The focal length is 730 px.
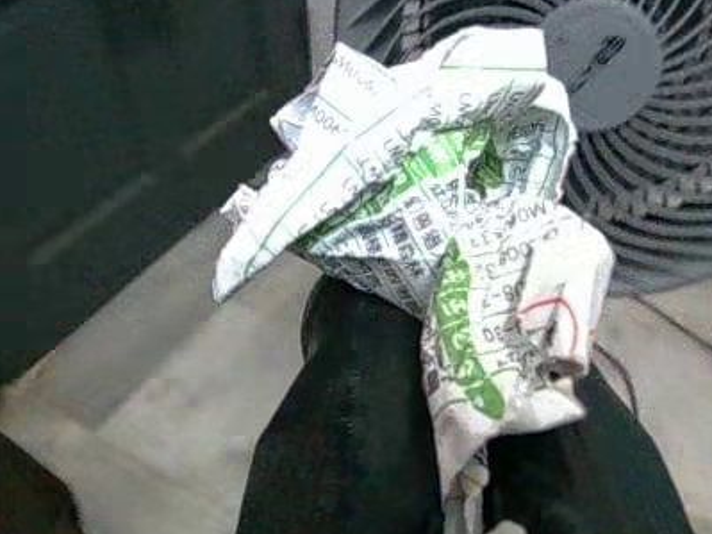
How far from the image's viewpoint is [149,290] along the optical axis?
1.158 metres

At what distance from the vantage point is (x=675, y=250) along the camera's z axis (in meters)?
0.355

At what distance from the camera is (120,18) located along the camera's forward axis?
98.1cm

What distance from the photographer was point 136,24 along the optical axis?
100.7cm

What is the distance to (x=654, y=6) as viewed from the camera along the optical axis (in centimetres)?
30.6

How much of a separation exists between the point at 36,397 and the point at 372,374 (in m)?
1.073

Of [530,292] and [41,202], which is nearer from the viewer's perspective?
[530,292]

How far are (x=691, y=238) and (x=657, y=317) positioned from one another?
30.42 inches

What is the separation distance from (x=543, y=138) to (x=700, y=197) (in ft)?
0.981

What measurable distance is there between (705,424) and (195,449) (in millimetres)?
660

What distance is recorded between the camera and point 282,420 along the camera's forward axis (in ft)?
0.224

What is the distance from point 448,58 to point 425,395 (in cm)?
3.7

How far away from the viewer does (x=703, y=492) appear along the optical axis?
2.899 feet

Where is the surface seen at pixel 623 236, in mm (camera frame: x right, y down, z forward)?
(135, -15, 363)

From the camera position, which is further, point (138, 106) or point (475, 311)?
point (138, 106)

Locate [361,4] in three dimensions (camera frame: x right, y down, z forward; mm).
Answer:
(2, -128, 348)

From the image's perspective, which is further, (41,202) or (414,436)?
(41,202)

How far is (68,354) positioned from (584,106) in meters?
0.937

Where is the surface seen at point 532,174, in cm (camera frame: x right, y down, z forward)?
(1.9, -1.0, 7.7)

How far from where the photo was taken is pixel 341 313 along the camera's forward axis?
77 mm

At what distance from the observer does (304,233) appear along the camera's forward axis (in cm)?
7.3
